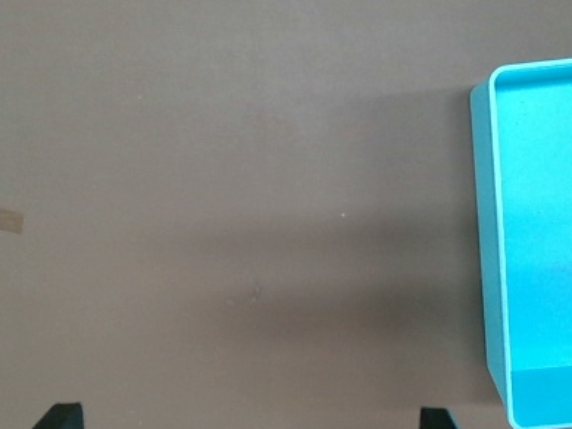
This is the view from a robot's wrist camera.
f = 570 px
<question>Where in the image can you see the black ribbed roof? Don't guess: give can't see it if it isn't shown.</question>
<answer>can't see it</answer>
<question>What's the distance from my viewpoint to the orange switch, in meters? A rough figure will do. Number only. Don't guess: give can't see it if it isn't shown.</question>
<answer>can't see it</answer>
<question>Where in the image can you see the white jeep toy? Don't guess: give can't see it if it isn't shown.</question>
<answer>can't see it</answer>
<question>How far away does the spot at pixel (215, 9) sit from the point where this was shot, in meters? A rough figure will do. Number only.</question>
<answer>0.56</answer>
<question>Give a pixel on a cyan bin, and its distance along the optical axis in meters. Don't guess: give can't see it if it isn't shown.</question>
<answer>(491, 243), 0.51 m</answer>
